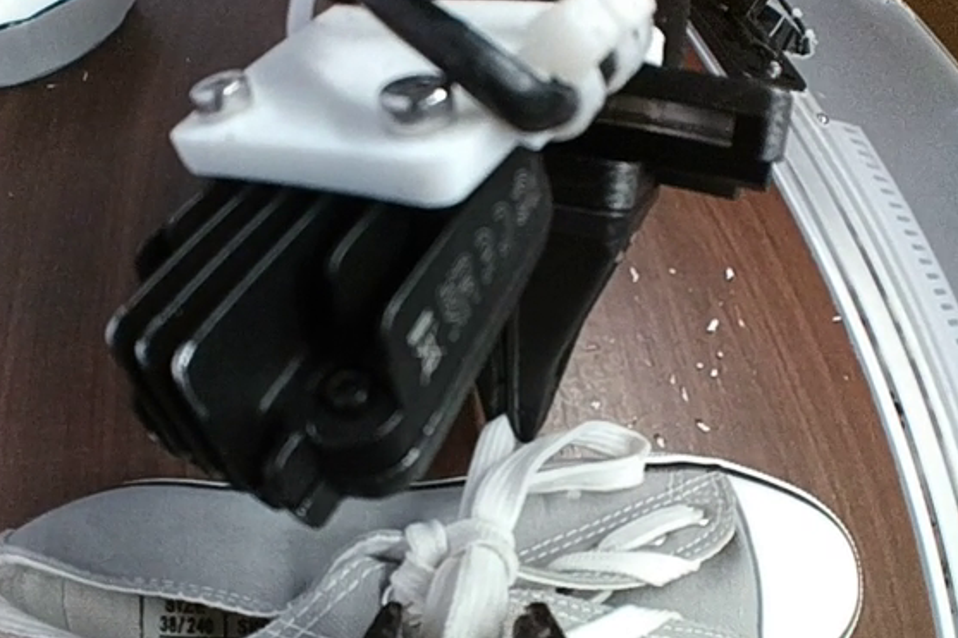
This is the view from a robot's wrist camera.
Which of the gripper's sides, right or left, faces the shoe at (697, 578) from the wrist camera's view?
Right.
To hold on to the scalloped white bowl at (18, 9) for as long as possible while panning, which way should the camera go, left or right?
Left.
If the goal is to get the shoe at (697, 578) farther from the photo's vertical midline, should I tap its right or left side?
Left.
